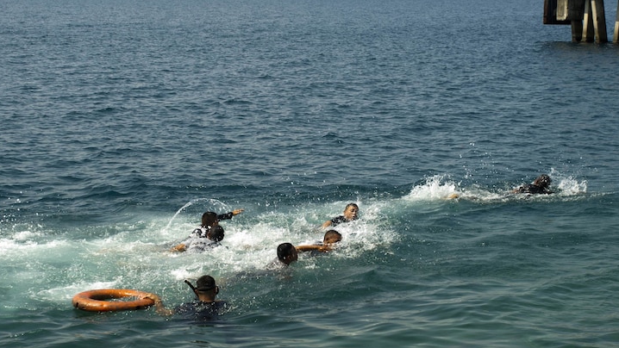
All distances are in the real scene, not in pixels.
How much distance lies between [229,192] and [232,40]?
2248 inches

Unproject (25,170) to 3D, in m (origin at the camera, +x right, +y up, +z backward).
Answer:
(-9.15, 0.12, -24.53)

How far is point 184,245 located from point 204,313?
370 cm

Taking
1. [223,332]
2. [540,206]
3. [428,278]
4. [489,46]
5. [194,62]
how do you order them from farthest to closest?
[489,46]
[194,62]
[540,206]
[428,278]
[223,332]

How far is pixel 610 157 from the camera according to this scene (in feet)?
83.7

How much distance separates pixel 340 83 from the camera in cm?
4456

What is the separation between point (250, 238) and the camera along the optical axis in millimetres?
17789

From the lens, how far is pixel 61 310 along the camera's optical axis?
13769 millimetres

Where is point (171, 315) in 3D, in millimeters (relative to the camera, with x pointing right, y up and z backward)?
(-2394, -2470, -13239)

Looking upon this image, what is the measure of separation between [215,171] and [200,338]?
12.7 m

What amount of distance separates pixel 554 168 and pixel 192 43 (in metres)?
54.2

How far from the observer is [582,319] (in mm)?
13167

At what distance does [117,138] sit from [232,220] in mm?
11825

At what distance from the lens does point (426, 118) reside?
33532 mm

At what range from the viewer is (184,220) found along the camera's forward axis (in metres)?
19.8

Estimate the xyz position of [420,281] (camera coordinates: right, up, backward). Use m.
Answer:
(2.21, -2.14, -15.12)

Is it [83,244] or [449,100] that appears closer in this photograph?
[83,244]

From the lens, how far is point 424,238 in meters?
17.8

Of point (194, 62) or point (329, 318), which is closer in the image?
point (329, 318)

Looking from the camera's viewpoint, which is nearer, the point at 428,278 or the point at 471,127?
the point at 428,278

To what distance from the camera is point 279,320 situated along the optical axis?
43.4ft

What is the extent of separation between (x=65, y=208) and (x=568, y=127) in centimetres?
2016

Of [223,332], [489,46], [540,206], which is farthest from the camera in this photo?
[489,46]
